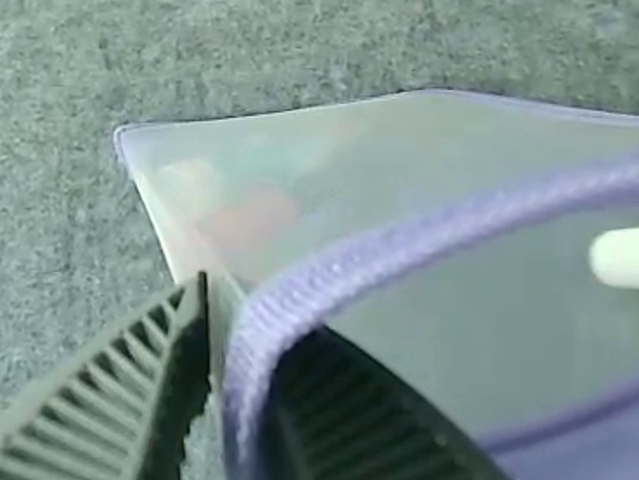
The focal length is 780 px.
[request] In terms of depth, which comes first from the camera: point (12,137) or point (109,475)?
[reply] point (109,475)
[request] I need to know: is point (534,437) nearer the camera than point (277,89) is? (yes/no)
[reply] yes
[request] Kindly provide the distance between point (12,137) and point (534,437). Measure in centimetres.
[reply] 25.3
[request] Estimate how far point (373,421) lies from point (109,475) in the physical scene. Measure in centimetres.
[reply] 3.3
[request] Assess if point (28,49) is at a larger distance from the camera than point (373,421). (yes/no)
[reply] yes
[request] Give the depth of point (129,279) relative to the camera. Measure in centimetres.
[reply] 29.5
